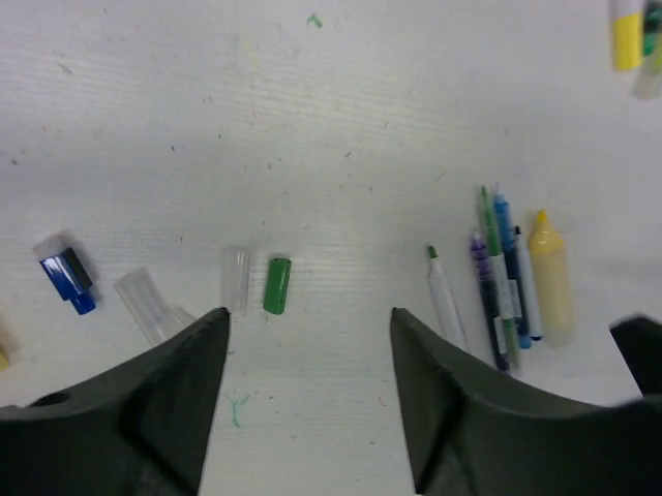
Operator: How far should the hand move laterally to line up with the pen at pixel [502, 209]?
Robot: 4.4 inches to the right.
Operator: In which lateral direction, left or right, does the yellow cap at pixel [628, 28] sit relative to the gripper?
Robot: It's right for the yellow cap at pixel [628, 28].
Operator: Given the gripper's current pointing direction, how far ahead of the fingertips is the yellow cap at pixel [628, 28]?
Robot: Estimated 7.1 inches.
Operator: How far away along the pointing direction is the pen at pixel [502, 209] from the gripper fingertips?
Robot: 4.2 inches or so.
